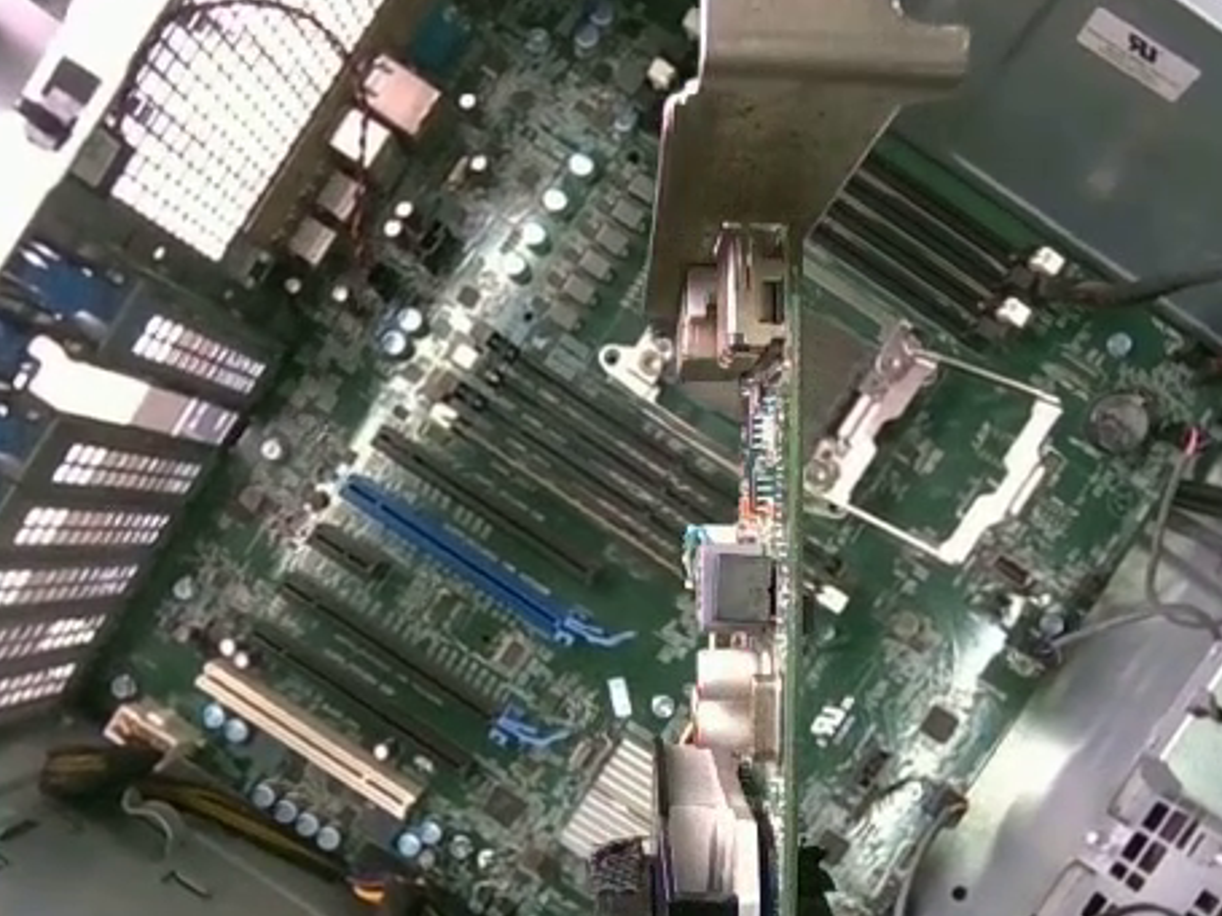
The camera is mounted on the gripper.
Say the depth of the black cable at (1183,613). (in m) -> About 0.390 m.
